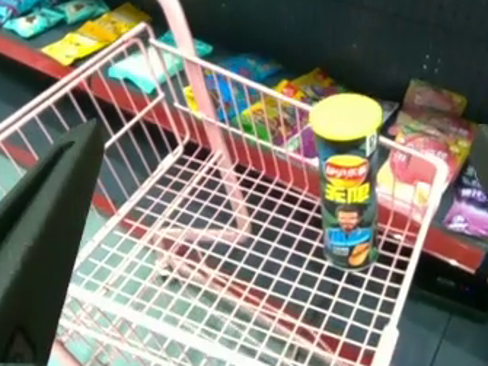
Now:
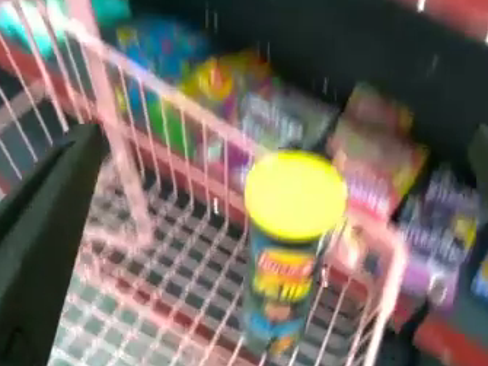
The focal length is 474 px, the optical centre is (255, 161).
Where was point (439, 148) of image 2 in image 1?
out of view
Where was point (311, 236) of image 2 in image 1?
[358, 137]
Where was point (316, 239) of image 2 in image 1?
[363, 141]
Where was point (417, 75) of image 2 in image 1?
[460, 58]
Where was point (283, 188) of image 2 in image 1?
[336, 115]
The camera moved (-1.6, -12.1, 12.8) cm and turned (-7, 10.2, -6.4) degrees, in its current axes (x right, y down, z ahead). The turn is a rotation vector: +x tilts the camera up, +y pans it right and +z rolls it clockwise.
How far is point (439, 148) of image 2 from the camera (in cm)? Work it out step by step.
Same point in image 1: out of view, so can't triangulate
Depth by eye ≈ 80.0 cm
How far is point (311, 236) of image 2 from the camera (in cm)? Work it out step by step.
Same point in image 1: (358, 137)
Lens distortion: small
Without the rotation = (358, 137) rotated by (7, -10.2, 6.4) degrees = (278, 86)
Parallax in y = 86 - 236 = -150 px
Pixels from centre = 86 - 161 = -75 px
Depth = (focal length * move down - pixels from centre * move ahead) / parallax = (474 * (-12.1) - (-75) * 12.8) / (-150) = (-5735.4 - (-960)) / (-150) = -4775.4 / (-150) = 31.8 cm
